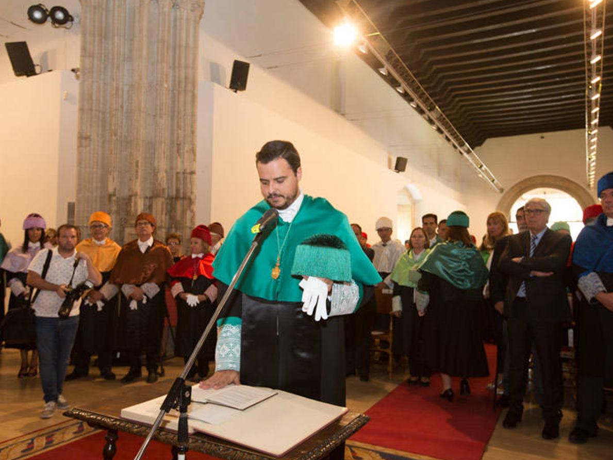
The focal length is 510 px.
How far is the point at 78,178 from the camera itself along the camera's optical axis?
657cm

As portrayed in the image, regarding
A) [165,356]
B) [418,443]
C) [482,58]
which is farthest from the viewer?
[482,58]

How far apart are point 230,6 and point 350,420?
25.1ft

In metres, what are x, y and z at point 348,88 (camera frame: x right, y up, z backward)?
(0.96, 3.20, -11.47)

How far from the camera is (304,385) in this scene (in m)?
1.90

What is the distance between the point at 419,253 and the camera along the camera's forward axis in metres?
5.69

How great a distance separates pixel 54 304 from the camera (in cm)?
416

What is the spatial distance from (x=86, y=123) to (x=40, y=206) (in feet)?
4.61

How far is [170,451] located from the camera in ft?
11.1

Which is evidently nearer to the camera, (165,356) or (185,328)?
(185,328)

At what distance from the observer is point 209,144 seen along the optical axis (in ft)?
22.9

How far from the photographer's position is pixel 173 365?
6.21m

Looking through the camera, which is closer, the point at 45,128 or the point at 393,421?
the point at 393,421

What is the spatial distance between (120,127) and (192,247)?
2.20m

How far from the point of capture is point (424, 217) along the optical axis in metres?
6.35

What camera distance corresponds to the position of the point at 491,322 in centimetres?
566

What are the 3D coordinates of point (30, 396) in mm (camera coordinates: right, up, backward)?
(-2564, -1543, -4644)

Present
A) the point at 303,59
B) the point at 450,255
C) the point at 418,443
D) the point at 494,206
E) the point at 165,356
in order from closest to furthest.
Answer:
the point at 418,443 → the point at 450,255 → the point at 165,356 → the point at 303,59 → the point at 494,206

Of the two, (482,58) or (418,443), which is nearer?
(418,443)

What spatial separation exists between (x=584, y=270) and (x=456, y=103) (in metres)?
13.1

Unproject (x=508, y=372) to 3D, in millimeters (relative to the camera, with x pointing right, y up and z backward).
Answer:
(1893, -1339, -4776)

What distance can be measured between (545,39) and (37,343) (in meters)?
11.1

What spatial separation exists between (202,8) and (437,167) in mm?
13544
